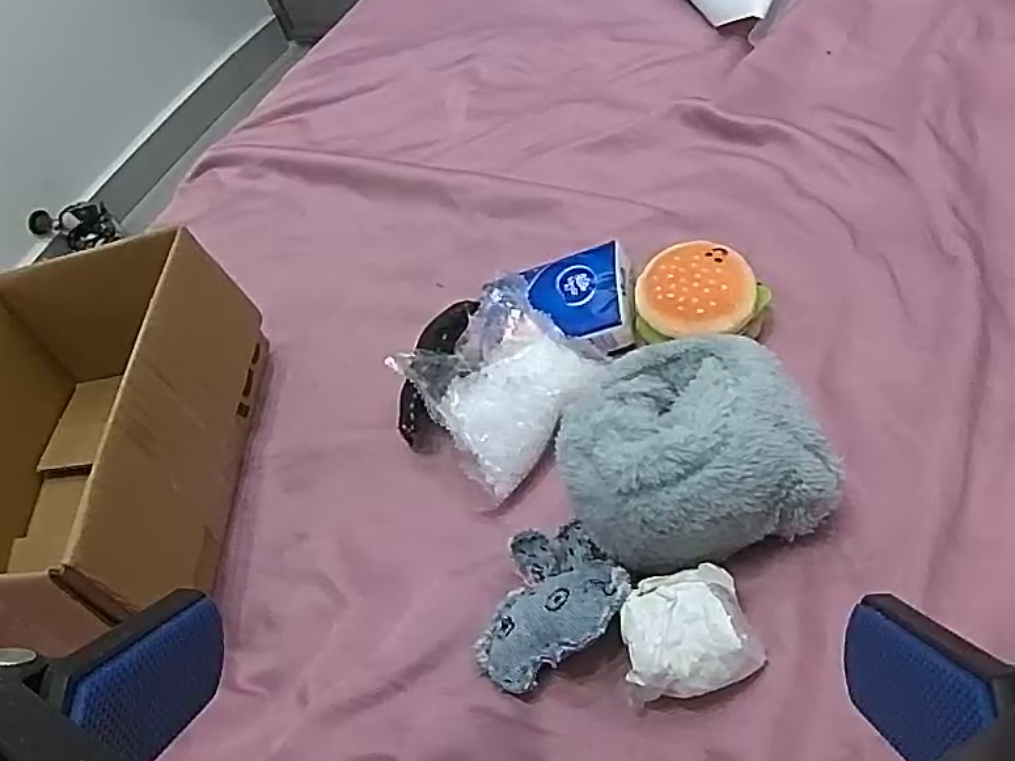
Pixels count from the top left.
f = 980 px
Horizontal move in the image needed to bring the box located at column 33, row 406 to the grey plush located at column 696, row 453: right.
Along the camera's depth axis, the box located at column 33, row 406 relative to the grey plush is farther.
